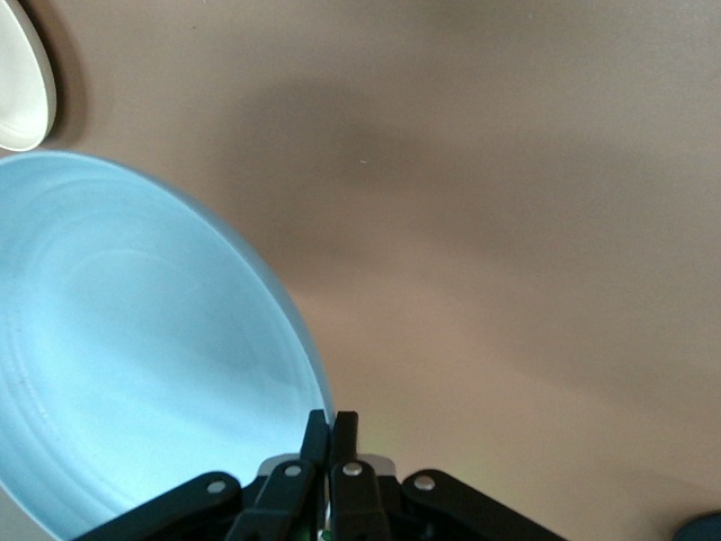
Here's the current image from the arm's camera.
Give me the depth of the beige plate at (21, 89).
45.6 centimeters.
Less than 14 centimeters from the camera: is that where the blue plate at (136, 351) is? Write 1 for yes and 0 for no.
0
Check whether the distance from the camera to the point at (637, 24) exceeds 10 centimeters. Write 1 for yes and 0 for no.
1
What's the depth to the point at (310, 282)?
45.8 centimeters from the camera.
Need the farther of the point at (256, 256) and the point at (395, 91) from the camera.
The farther one is the point at (395, 91).
